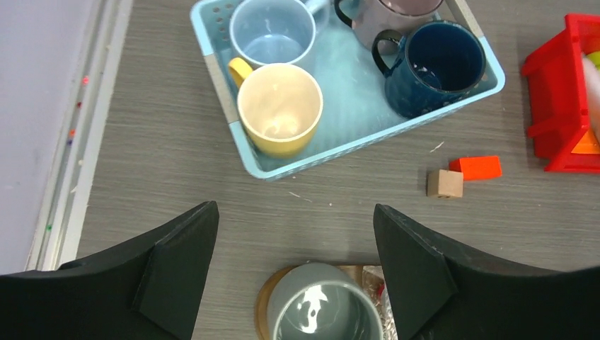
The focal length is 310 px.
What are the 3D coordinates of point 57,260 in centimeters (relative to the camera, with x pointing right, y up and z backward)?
(-29.9, -11.0, -37.3)

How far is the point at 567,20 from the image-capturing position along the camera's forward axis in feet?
1.162

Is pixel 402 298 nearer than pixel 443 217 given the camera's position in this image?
Yes

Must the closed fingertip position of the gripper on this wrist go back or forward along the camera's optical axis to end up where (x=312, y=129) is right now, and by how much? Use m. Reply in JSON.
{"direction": "forward", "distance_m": 0.135}

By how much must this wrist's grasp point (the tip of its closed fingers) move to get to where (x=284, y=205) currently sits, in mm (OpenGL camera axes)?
(-15, -24, -224)

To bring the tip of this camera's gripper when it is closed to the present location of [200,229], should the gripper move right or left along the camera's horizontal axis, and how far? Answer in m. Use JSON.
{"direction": "left", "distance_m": 0.037}

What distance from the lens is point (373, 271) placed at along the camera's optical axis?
0.343m

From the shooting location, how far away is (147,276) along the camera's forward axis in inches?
3.20

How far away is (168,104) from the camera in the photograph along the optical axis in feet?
1.283

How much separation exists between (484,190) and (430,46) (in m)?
0.192

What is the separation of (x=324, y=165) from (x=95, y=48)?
360 mm

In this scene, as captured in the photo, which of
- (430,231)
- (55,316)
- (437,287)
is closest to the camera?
(55,316)

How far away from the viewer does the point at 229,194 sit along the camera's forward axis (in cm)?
37.3

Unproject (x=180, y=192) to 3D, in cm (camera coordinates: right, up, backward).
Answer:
(-14.5, -2.6, -37.0)

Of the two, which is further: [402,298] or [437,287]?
[402,298]

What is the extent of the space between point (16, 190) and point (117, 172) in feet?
0.402

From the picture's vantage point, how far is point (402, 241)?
107mm

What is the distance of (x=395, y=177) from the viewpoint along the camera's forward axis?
38.7cm

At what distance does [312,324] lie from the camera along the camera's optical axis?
31.2cm

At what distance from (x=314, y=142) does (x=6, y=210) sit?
37.3cm

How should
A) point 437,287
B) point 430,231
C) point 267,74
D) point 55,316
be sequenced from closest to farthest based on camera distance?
point 55,316 → point 437,287 → point 430,231 → point 267,74

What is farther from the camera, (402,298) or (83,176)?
(83,176)

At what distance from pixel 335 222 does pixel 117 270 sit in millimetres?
318

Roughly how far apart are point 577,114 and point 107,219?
21.62 inches

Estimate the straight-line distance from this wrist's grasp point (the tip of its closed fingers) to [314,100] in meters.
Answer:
0.175

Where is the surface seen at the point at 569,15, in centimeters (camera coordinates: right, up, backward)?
(31.4, 18.1, -35.4)

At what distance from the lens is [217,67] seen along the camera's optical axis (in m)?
0.313
